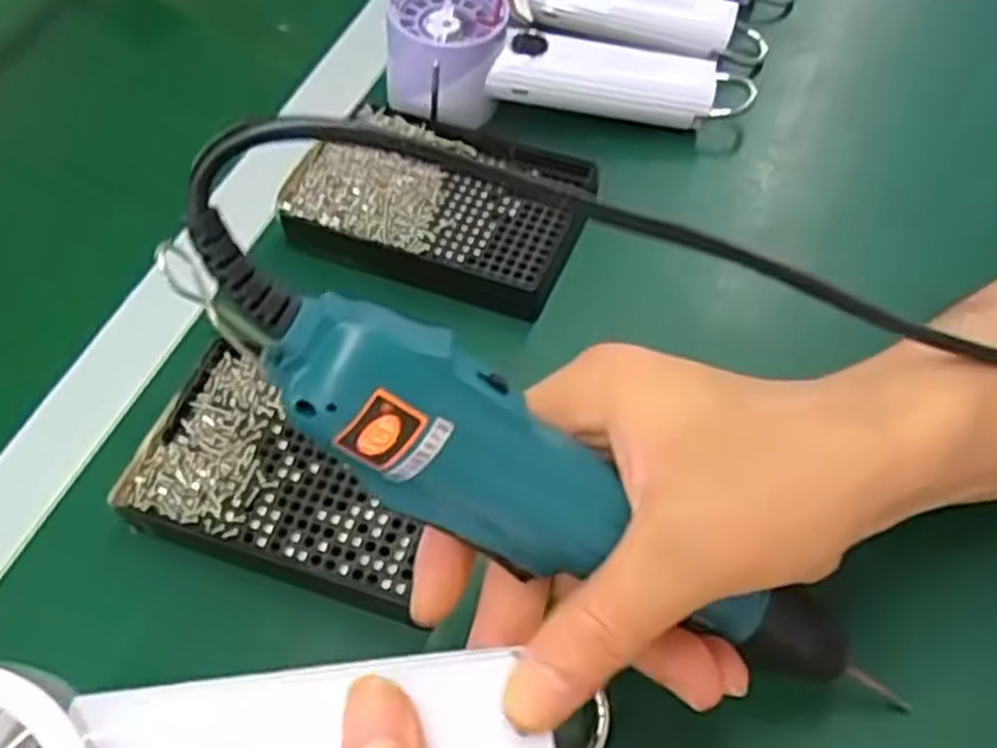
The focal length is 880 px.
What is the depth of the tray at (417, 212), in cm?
43.5
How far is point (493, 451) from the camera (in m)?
0.228
